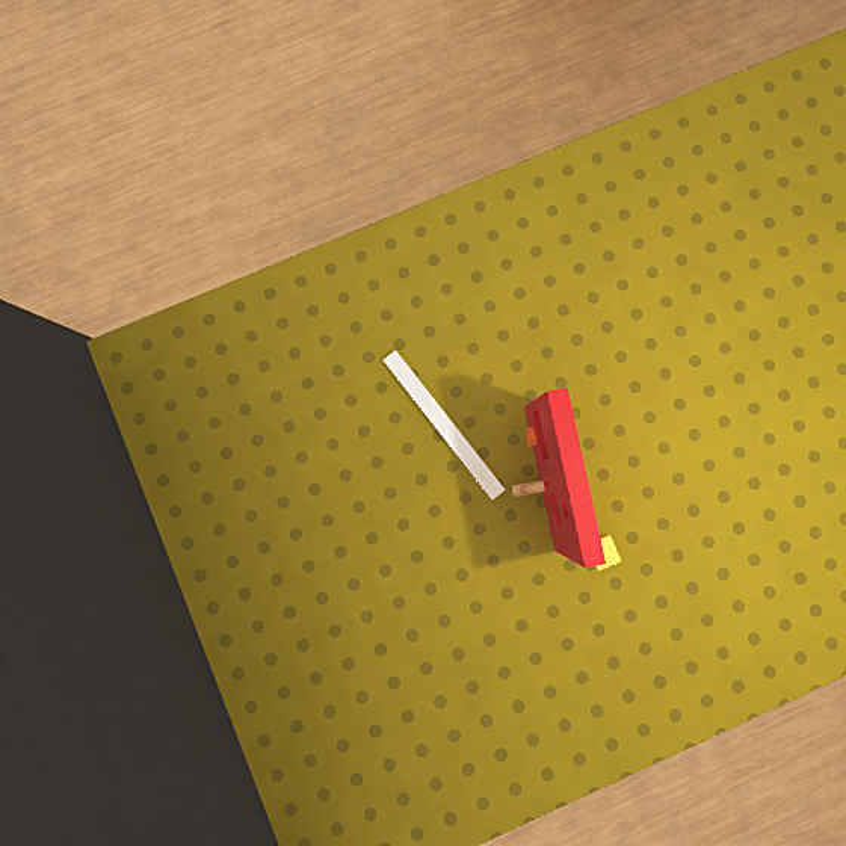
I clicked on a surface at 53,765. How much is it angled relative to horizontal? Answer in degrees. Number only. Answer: 90
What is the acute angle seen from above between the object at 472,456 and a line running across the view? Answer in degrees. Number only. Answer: 52
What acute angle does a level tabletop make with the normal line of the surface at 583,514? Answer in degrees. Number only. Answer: 90
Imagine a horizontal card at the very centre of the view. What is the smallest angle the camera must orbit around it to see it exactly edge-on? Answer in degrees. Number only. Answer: 85
